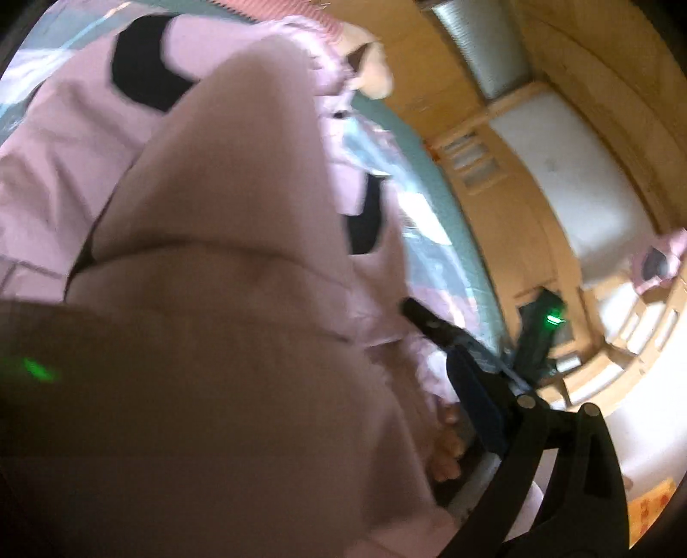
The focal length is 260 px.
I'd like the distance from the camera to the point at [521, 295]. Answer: 103.8 centimeters
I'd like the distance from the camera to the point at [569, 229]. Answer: 90.2 centimeters
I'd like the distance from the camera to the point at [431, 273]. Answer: 54.6 centimeters
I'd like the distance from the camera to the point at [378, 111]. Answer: 93.9 centimeters
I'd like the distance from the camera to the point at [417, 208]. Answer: 63.7 centimeters
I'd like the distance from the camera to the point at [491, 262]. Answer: 116.7 centimeters
